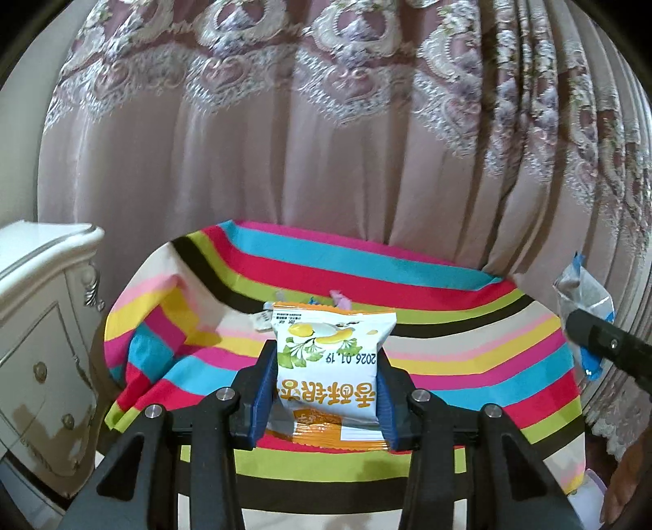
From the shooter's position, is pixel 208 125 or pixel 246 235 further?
pixel 246 235

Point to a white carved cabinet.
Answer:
[37,326]

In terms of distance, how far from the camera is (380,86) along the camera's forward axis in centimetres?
42.6

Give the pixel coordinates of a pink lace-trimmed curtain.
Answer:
(326, 163)

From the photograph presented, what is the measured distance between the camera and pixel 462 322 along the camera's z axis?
21.36 inches

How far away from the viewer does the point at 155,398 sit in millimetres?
249

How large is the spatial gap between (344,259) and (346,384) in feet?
1.704

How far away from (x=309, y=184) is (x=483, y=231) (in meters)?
0.471

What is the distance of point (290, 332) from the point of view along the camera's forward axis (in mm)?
114

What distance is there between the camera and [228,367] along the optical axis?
0.349m

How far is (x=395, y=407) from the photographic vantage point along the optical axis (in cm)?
7.3

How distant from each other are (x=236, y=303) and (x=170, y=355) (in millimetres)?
213

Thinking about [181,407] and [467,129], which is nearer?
[181,407]

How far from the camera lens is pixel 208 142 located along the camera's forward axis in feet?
1.551

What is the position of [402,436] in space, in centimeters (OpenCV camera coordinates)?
(2.4, 4.7, 6.1)

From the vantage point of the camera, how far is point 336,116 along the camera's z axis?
47.4 centimetres

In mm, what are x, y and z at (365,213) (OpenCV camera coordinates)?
(104, -160, 595)

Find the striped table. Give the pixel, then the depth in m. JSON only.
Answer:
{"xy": [469, 351], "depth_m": 0.470}

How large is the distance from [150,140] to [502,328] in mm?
932

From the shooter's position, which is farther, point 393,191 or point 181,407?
point 393,191
